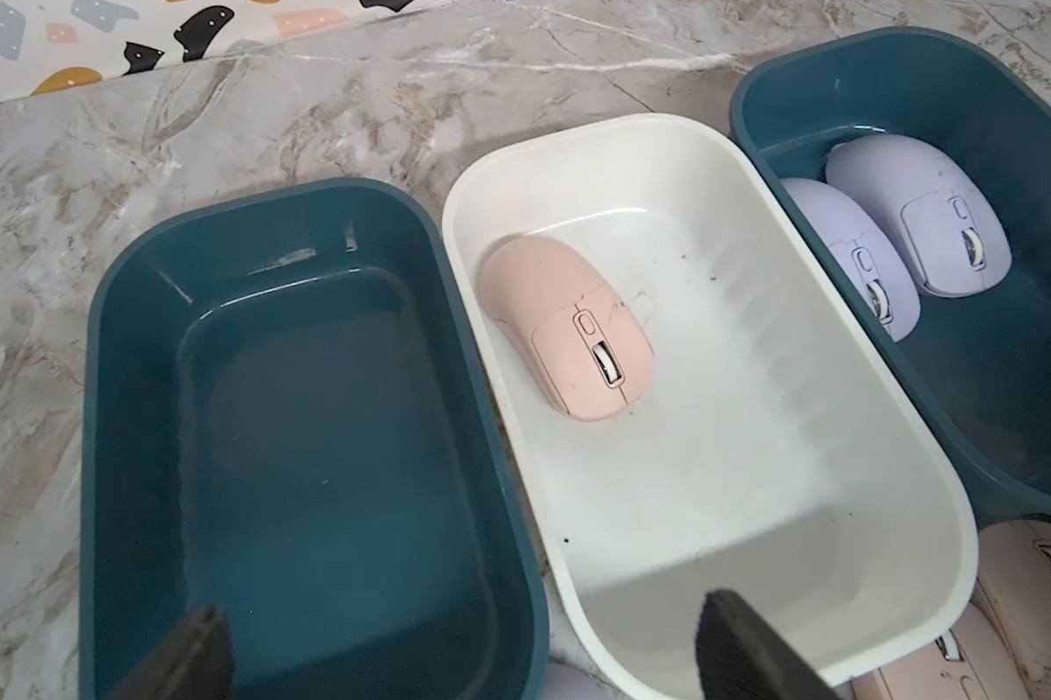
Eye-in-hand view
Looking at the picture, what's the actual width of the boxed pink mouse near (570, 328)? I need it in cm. 5.8 cm
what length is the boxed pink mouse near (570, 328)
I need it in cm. 10.6 cm
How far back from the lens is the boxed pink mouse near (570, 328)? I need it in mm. 290 mm
